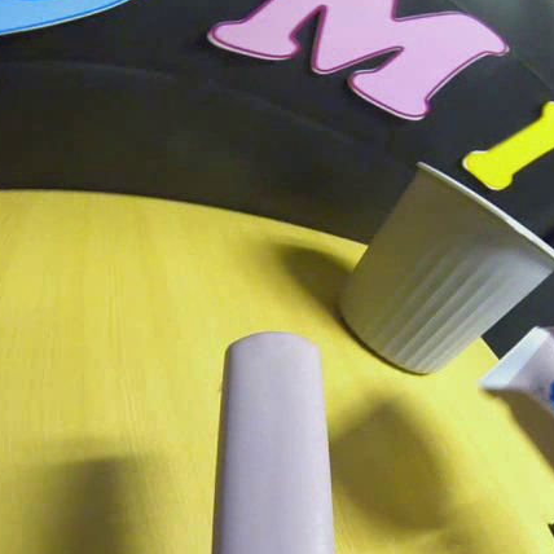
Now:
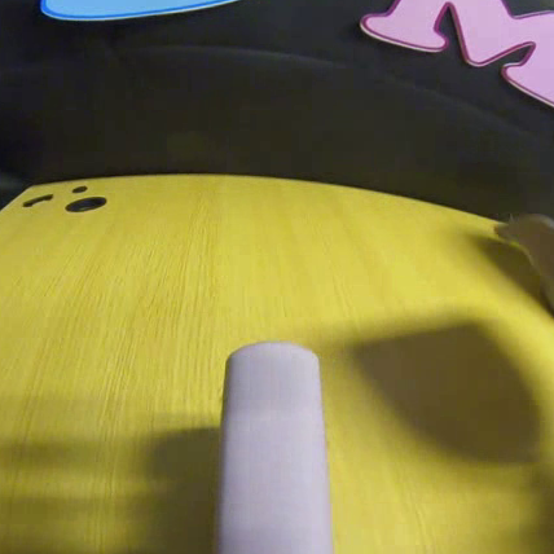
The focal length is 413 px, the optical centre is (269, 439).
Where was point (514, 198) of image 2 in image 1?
[326, 207]
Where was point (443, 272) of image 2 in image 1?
[219, 287]
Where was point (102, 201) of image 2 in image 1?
out of view
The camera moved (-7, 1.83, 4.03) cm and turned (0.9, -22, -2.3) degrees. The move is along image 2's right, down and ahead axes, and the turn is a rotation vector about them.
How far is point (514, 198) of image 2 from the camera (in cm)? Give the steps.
Same point in image 1: (326, 207)
Lens distortion: too large to triangulate
Depth by eye ≈ 48.8 cm
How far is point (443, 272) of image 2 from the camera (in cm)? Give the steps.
Same point in image 1: (219, 287)
Lens distortion: too large to triangulate
Depth by eye ≈ 39.1 cm
